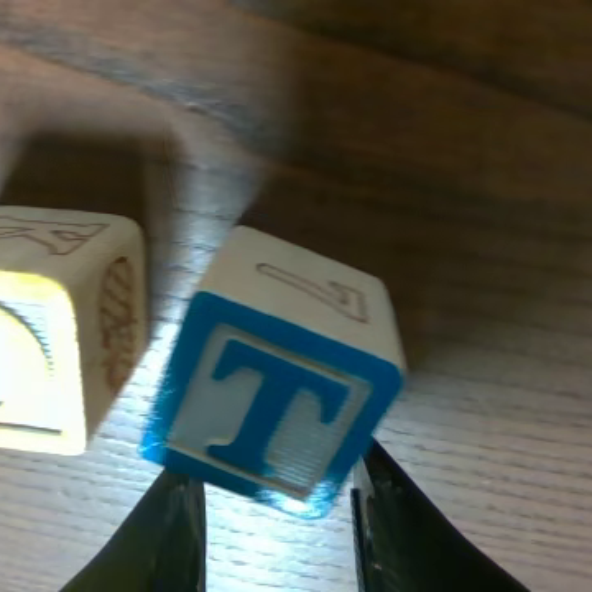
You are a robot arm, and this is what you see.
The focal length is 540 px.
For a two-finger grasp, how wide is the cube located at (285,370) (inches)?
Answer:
1.1 in
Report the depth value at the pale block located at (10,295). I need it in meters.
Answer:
0.071 m
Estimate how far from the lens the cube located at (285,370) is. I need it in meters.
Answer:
0.070 m
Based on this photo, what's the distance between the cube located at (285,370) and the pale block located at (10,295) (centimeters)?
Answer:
3.8 cm
